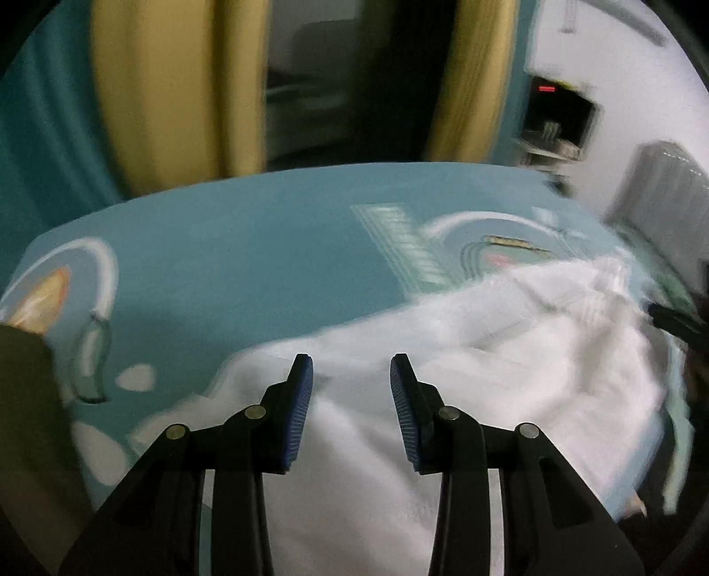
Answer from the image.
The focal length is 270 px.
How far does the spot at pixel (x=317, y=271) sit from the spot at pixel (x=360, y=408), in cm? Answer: About 13 centimeters.
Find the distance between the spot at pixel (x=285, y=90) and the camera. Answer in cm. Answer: 80 centimeters or so.
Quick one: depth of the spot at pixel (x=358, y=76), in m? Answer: I'd estimate 0.85 meters.
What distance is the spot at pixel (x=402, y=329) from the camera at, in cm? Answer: Maybe 21 centimeters.
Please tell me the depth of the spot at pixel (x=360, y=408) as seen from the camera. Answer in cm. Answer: Approximately 16 centimeters.
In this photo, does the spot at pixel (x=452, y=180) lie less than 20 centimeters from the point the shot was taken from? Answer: no
